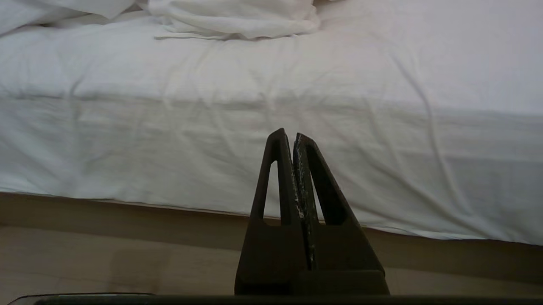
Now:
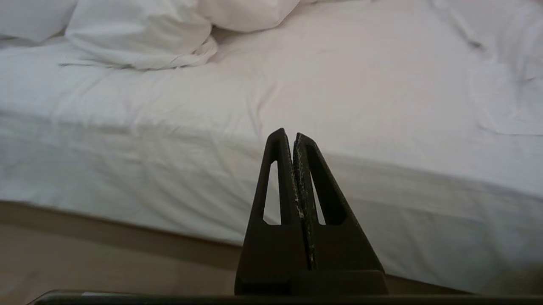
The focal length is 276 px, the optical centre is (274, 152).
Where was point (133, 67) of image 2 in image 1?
[240, 37]
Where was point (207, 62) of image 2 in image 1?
[319, 28]
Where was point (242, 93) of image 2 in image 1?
[384, 57]
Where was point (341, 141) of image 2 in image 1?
[522, 99]
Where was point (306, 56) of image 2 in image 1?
[418, 20]
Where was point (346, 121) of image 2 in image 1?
[515, 79]
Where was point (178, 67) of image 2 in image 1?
[293, 34]
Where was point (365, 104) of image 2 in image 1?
[523, 61]
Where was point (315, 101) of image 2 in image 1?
[467, 61]
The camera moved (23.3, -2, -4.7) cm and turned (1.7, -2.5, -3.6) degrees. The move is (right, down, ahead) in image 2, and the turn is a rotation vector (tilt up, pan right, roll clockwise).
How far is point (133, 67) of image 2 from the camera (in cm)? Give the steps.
Same point in image 1: (240, 37)
Lens distortion: small
Corrected for the turn = (240, 37) rotated by (-1.7, 2.5, 3.6) degrees = (259, 45)
Shift in x = 259 - 133 = 126 px
Pixels from centre = 259 - 274 = -15 px
Depth = (focal length * move right - pixels from centre * move ahead) / shift = (276 * 23.3 - (-15) * (-4.7)) / 126 = (6430.8 - 70.5) / 126 = 6360.3 / 126 = 50.5 cm
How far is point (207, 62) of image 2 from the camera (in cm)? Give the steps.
Same point in image 1: (319, 28)
Lens distortion: small
Corrected for the turn = (319, 28) rotated by (-1.7, 2.5, 3.6) degrees = (338, 40)
Shift in x = 338 - 207 = 131 px
Pixels from centre = 338 - 274 = 64 px
Depth = (focal length * move right - pixels from centre * move ahead) / shift = (276 * 23.3 - 64 * (-4.7)) / 131 = (6430.8 - (-300.8)) / 131 = 6731.6 / 131 = 51.4 cm
